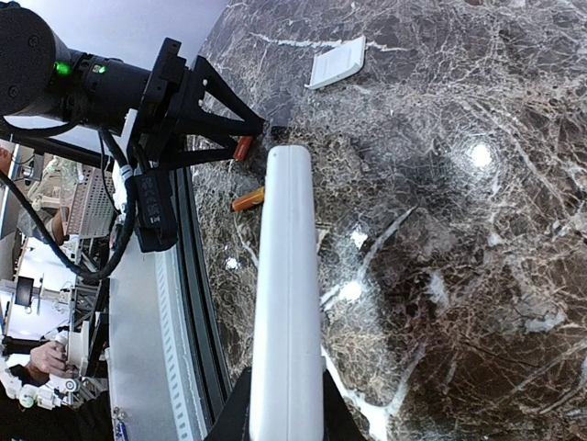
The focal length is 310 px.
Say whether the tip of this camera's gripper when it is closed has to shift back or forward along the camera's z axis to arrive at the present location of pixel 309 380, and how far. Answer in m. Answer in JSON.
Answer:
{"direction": "back", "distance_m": 0.030}

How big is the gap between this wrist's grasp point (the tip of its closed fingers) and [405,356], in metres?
0.06

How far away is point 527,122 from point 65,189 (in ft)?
3.41

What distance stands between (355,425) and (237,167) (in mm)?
251

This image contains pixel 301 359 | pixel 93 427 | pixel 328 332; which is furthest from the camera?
pixel 93 427

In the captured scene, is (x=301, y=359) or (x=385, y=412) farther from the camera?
(x=385, y=412)

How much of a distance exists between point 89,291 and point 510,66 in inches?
135.96

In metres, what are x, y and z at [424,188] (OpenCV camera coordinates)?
(0.064, -0.015, 0.134)

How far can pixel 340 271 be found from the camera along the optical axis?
0.531ft

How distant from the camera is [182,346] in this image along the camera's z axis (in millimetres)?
286

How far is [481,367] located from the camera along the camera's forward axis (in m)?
0.09

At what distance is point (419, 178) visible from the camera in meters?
0.14

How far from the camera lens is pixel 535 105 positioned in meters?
0.10

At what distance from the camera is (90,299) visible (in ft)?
8.93

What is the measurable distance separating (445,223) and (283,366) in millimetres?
94

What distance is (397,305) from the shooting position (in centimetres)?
13.1

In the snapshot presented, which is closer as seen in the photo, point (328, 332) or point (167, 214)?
point (328, 332)

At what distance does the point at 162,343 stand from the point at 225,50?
1.367ft

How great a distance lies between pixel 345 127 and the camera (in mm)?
184

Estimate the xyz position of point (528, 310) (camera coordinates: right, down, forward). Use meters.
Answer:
(0.087, 0.032, 0.086)

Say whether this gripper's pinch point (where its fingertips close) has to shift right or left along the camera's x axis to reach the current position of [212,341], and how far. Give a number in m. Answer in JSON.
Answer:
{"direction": "left", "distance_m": 0.062}

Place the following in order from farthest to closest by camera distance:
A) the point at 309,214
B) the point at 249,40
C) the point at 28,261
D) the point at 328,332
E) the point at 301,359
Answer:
the point at 28,261 > the point at 249,40 > the point at 328,332 > the point at 309,214 > the point at 301,359

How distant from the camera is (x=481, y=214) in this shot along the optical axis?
11.0cm

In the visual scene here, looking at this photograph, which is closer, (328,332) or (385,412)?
(385,412)

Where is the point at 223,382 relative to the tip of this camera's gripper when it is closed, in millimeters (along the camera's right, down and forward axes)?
(-49, 75, 130)

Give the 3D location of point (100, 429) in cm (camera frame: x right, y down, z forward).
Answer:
(-52.0, 58.5, 64.7)

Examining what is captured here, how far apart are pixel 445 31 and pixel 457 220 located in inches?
4.20
